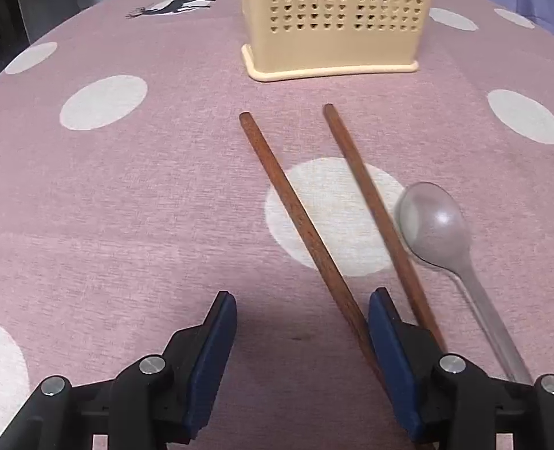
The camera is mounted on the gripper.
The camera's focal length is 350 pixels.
closer to viewer the spot at pixel <151, 362> vs the spot at pixel <133, 41>:
the spot at pixel <151, 362>
far object the spot at pixel <416, 166> vs the spot at pixel <151, 283>:
the spot at pixel <416, 166>
the spot at pixel <519, 124> z-depth:
0.204 metres
the spot at pixel <526, 240> depth estimate:
0.145 metres
distance from the spot at pixel <151, 362> to the spot at pixel <526, 240>:
0.172 metres
Euclidean distance the spot at pixel <342, 419> to the spot at pixel <151, 283>:
0.090 metres
distance between the spot at pixel <133, 41> and the spot at pixel <519, 124>:
0.341 metres
